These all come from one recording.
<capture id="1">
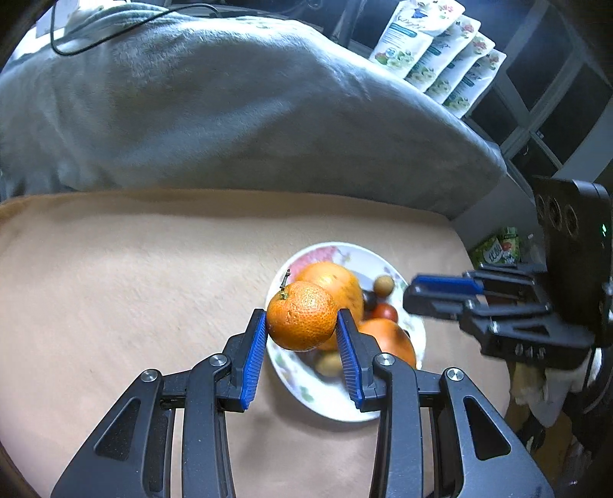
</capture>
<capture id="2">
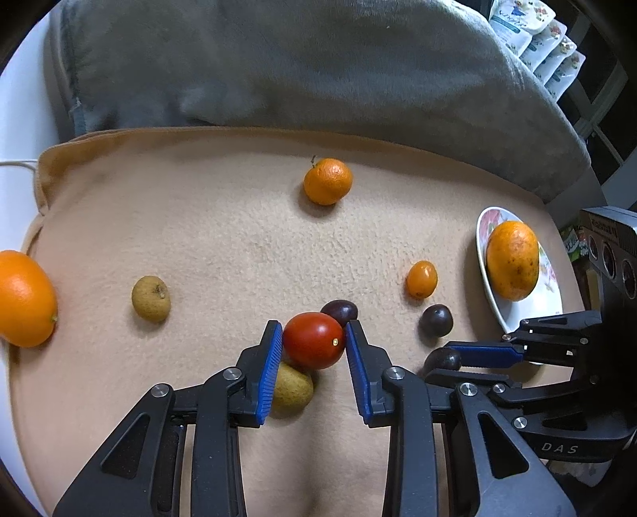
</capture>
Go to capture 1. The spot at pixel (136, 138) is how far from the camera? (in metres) 0.155m
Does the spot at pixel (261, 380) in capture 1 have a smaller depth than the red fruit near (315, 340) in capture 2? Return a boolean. False
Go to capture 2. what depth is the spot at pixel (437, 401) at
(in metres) 0.061m
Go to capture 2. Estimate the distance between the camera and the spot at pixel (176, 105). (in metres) 0.160m
